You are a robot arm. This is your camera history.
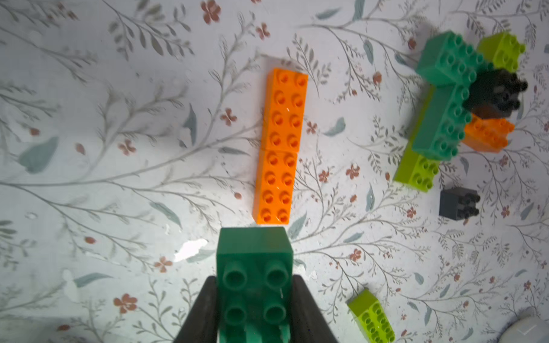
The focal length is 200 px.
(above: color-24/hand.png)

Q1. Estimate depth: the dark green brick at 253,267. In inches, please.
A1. Around 3.2 inches.

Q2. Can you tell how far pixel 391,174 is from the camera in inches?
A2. Around 9.6 inches.

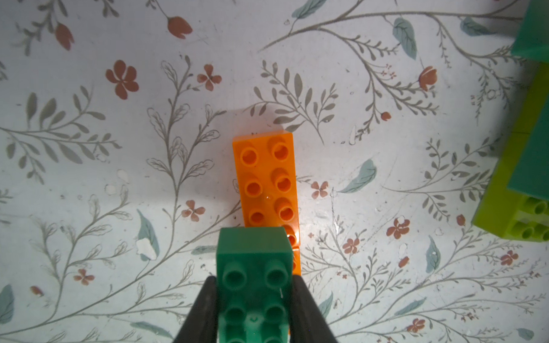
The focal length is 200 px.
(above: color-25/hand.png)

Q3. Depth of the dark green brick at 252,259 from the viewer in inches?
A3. Around 3.1 inches.

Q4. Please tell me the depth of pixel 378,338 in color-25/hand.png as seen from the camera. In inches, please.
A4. Around 6.9 inches.

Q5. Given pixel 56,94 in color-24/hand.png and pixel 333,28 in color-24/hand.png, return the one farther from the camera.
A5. Pixel 333,28 in color-24/hand.png.

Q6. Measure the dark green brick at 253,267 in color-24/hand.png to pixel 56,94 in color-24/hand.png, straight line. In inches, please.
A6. Around 7.3 inches.

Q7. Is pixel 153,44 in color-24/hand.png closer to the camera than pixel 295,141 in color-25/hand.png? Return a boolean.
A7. False

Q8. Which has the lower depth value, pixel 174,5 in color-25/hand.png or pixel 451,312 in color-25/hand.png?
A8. Pixel 174,5 in color-25/hand.png.

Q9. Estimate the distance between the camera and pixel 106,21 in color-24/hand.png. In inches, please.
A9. Around 5.5 inches.

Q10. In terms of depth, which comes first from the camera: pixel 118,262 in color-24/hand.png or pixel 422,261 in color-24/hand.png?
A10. Pixel 118,262 in color-24/hand.png.

